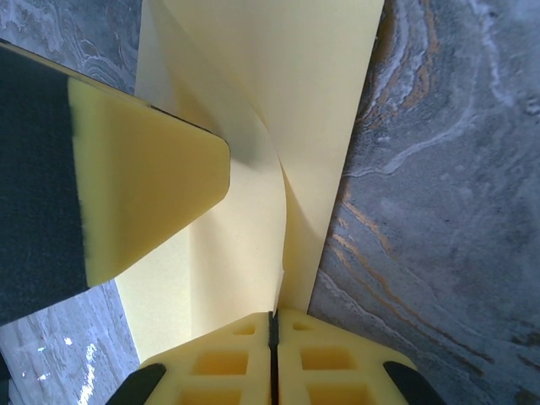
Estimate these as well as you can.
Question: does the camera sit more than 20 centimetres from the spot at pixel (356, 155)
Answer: no

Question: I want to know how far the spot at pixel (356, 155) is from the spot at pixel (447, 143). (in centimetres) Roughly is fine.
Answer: 2

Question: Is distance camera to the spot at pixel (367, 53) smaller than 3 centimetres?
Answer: no

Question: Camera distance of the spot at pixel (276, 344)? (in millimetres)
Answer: 75

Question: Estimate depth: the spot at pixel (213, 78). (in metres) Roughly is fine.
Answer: 0.10

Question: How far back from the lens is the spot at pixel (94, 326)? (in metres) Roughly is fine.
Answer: 0.18

